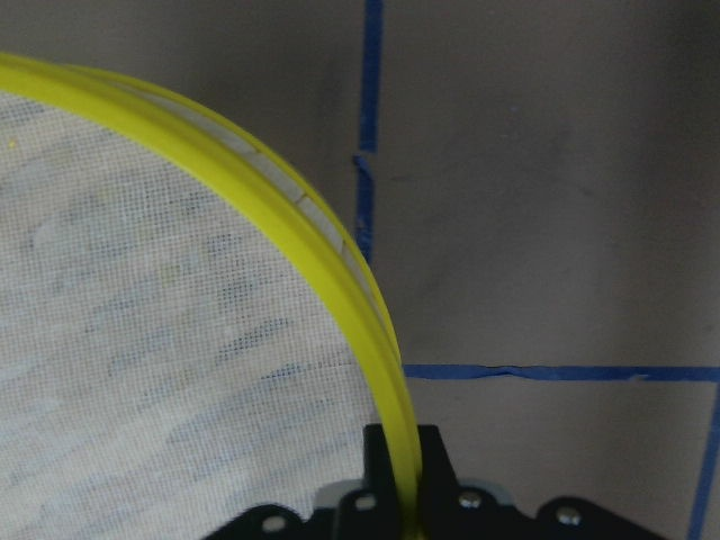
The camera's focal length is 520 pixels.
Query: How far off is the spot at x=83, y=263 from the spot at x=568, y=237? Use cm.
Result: 25.9 centimetres
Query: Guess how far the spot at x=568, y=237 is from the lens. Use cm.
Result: 30.9 centimetres
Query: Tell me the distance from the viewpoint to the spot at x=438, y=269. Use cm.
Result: 31.1 centimetres
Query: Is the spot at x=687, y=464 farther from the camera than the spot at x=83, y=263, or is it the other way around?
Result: the spot at x=687, y=464
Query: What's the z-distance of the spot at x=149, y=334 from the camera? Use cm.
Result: 14.8 centimetres
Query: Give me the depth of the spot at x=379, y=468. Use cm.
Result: 13.2 centimetres
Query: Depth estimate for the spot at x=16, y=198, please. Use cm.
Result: 13.6 centimetres
